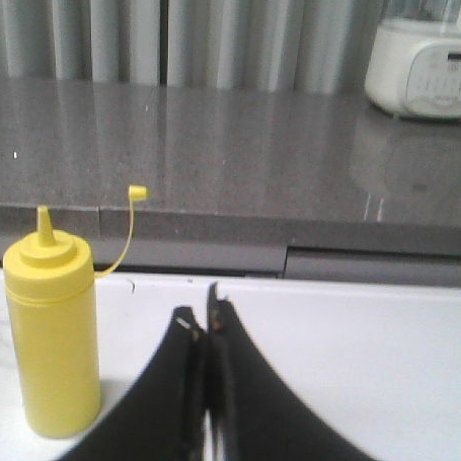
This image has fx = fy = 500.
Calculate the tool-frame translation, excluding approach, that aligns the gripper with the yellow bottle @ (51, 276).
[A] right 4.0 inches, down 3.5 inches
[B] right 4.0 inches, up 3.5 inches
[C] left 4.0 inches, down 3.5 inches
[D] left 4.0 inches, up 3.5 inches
C
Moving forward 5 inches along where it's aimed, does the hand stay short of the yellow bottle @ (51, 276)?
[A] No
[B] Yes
B
